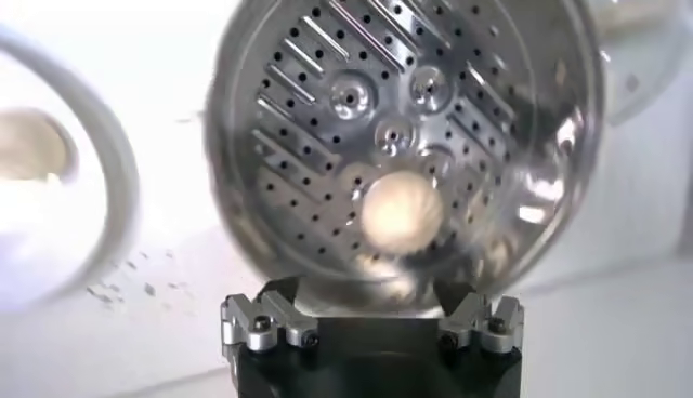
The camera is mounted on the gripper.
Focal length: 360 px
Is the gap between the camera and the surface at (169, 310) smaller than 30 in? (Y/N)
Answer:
Y
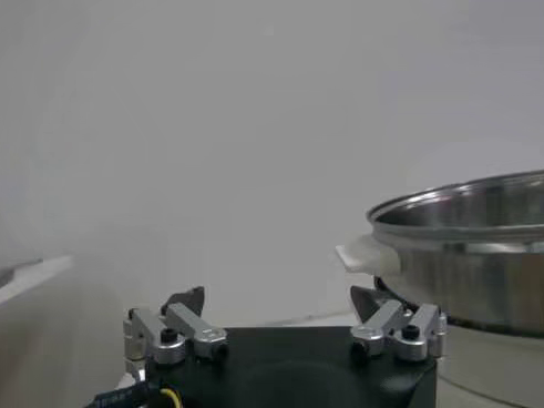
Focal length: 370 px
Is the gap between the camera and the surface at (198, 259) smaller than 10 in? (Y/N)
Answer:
N
